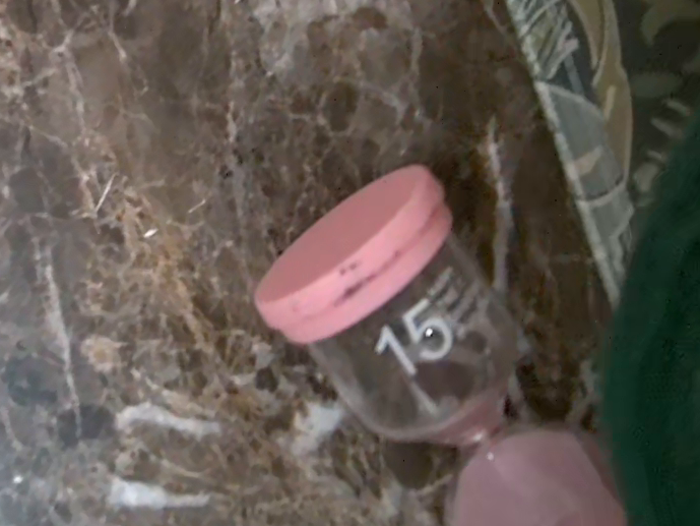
Q1. What's the distance to the surface at (43, 225) from the camera position in centimetres? Digits only.
A1. 14.4

Q2. How far off is the surface at (38, 180) from whoever took this picture in centimetres? Digits only.
A2. 14.2

Q3. Taking 6 cm as the threshold, is the surface at (254, 234) beyond it from the camera?
A3. Yes.

Q4. What's the z-distance of the surface at (647, 136) from the camera in centimetres? Digits only.
A4. 17.7

Q5. What's the range from the camera to the surface at (275, 186) in centimetres? Digits only.
A5. 15.9

Q6. Determine whether the surface at (545, 468) is located at a distance greater than 25 cm from the camera.
A6. No.

Q7. How far off is the surface at (281, 142) from whoever took this picture in centimetres? Digits only.
A7. 15.9

